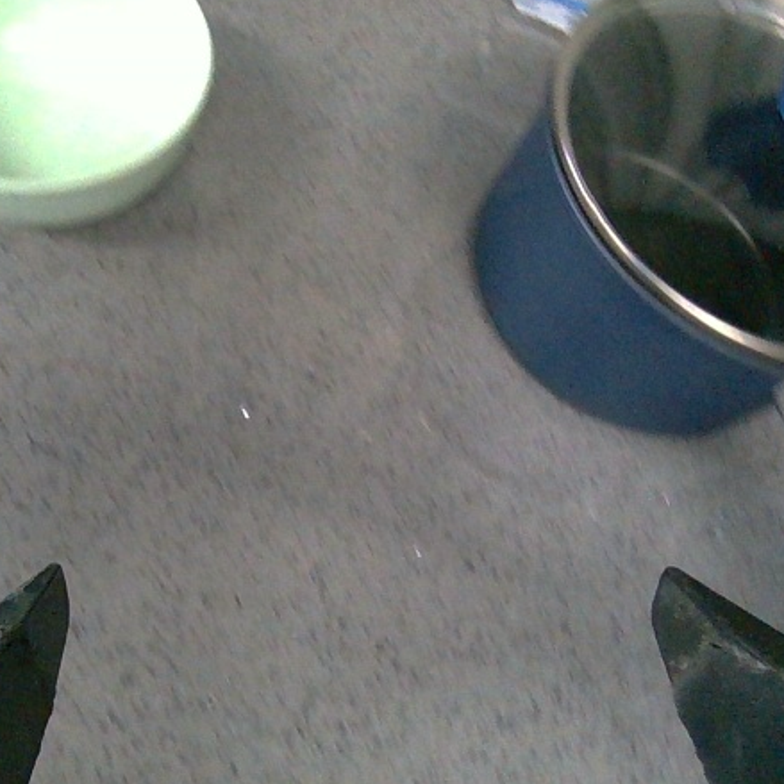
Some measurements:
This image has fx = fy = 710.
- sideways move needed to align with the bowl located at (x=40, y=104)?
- It comes to 5 in left.
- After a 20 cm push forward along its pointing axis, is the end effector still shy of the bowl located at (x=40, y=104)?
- Yes.
